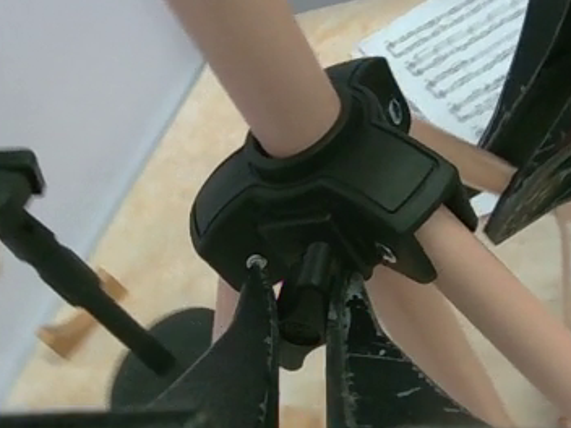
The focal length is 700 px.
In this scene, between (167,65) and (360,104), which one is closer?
(360,104)

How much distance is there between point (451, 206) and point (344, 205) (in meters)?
0.024

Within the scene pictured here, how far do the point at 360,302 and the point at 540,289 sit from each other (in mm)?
330

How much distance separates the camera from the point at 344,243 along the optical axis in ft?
0.482

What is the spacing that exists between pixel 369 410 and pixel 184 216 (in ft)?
1.893

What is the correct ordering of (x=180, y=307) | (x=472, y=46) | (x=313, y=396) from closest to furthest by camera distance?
(x=313, y=396) → (x=180, y=307) → (x=472, y=46)

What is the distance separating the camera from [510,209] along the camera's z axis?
24.9 centimetres

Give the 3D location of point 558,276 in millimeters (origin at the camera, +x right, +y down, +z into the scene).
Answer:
(166, 38, 419)

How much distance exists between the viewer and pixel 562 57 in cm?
22.1

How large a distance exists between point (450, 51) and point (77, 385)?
16.71 inches

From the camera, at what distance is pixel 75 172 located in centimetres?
71.4

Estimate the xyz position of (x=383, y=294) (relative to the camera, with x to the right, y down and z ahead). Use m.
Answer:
(0.023, 0.018, 0.161)

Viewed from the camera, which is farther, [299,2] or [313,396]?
[299,2]

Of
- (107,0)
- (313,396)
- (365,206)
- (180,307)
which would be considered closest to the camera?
(313,396)

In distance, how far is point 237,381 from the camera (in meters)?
0.089

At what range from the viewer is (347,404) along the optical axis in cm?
8.1

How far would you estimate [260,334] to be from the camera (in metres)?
0.105

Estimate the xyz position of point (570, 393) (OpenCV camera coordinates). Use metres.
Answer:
(0.062, 0.039, 0.150)

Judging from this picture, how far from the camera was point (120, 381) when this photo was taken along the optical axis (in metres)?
0.512

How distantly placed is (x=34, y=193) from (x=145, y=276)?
242mm

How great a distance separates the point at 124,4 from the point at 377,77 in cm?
67.6

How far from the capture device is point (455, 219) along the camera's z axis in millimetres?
145

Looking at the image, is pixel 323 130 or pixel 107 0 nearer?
pixel 323 130
